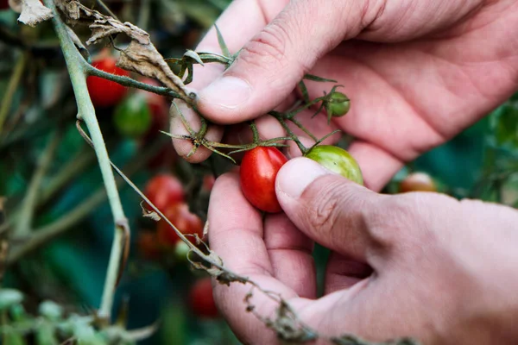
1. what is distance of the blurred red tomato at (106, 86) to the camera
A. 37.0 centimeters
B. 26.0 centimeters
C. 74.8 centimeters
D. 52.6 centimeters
D
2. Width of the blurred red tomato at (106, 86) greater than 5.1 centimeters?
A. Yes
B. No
B
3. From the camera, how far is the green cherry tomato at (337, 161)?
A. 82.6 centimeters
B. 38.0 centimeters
B
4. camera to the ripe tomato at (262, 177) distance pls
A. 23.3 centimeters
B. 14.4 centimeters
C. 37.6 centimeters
C
